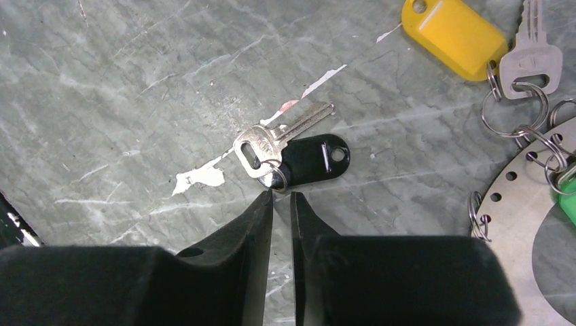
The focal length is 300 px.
**Question:** In standard pixel coordinates, does the key near 267,140 have a smaller x-coordinate than the yellow tag near 443,23?
**Answer:** Yes

**Question:** For the yellow tag near 443,23 to be kept by the crop, which half of the frame should be trimmed off, left or right?
**Answer:** Left

